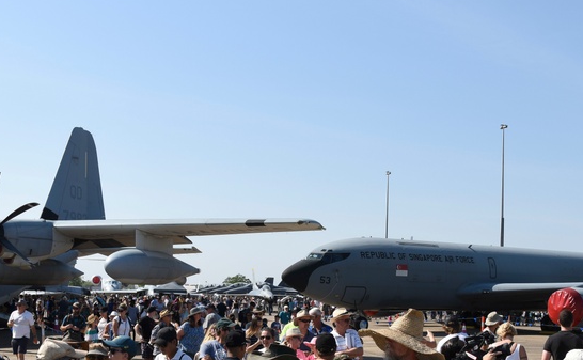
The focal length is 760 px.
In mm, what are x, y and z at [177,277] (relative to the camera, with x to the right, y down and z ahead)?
(-3279, 2818, 21958)

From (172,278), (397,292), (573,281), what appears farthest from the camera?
(573,281)

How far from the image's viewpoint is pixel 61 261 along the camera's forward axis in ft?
86.8

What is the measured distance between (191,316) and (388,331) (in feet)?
30.9

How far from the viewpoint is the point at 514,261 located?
103ft

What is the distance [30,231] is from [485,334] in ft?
57.2

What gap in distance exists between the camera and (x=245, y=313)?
2872 centimetres

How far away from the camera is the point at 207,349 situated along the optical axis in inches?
353

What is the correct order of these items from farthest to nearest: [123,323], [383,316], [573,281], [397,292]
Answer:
[383,316] → [573,281] → [397,292] → [123,323]

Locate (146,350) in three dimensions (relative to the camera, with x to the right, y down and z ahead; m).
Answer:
(-2.70, 3.20, 14.16)

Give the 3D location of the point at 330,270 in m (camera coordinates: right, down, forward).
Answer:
(1.31, 3.06, 25.40)

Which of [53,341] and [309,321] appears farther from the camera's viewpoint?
[309,321]

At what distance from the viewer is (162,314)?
1416cm

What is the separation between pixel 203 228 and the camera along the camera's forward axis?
22259 millimetres

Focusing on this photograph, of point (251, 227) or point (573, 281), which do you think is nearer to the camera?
point (251, 227)

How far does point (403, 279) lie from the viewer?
89.3 ft

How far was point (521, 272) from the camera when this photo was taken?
31629 millimetres

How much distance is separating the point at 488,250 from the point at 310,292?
9425 mm

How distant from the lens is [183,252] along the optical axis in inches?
1078

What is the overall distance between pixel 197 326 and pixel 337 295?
12348 mm

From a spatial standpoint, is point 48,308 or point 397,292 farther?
point 48,308

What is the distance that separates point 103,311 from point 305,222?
10052 millimetres

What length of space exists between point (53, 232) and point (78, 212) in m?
6.28
